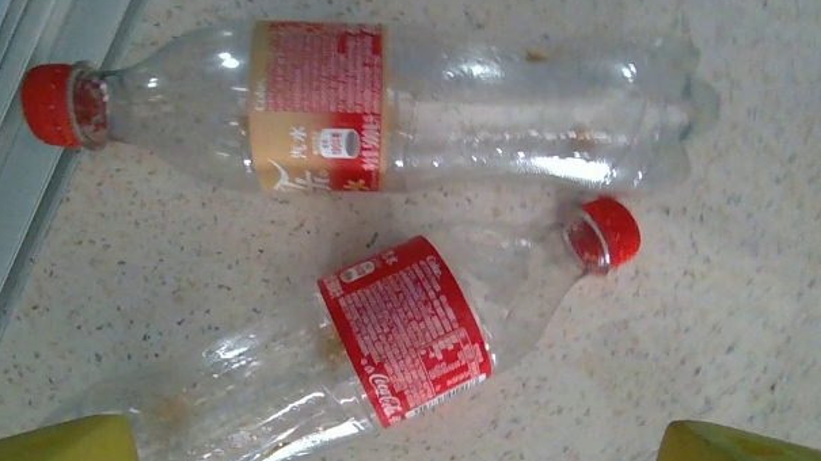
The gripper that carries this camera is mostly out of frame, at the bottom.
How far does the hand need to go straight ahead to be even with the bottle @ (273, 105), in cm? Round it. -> 11cm
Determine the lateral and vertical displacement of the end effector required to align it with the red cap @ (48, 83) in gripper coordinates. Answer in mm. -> left by 121mm / up by 43mm
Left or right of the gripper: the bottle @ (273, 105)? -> left
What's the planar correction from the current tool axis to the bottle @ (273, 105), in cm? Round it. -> left by 4cm / up by 4cm
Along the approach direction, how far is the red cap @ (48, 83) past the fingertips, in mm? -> 119mm
